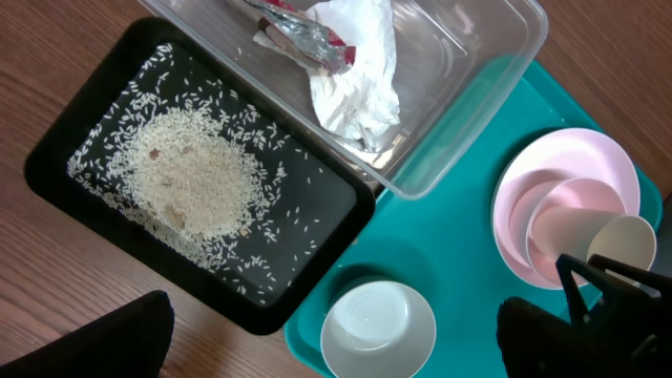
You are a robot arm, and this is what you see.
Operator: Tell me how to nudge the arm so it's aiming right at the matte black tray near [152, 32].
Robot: I'd say 0.173 m to the left and 0.066 m up.
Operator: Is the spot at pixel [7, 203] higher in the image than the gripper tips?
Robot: Yes.
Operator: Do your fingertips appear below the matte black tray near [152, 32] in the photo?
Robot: Yes.
